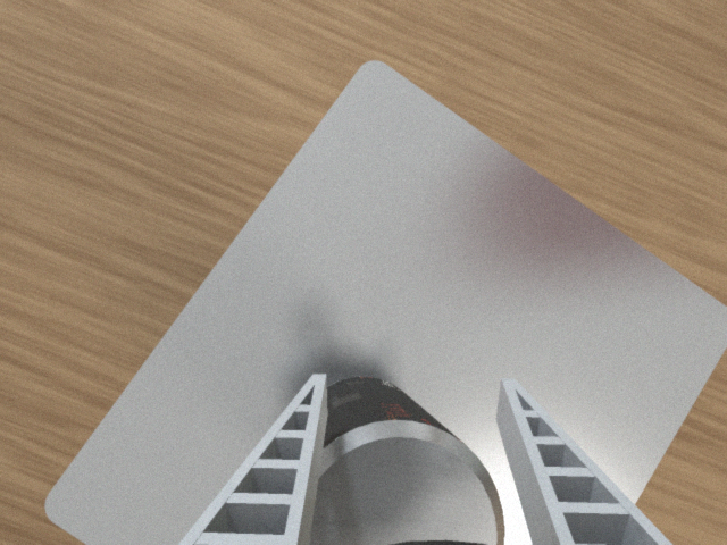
The point at 265,76 is farther from the camera than the can near 398,475 by 130 mm.
The range from the camera to the point at 527,366 is 287 mm.
The distance from the can near 398,475 to the point at 332,168 is 174 mm.
The distance of the point at 550,407 from the point at 70,478 is about 243 mm.
The estimated depth of the point at 70,478 from the camera is 261 mm.
The picture puts the point at 332,168 at a depth of 285 mm.
Measured from the camera, the point at 635,111 is 304 mm away.
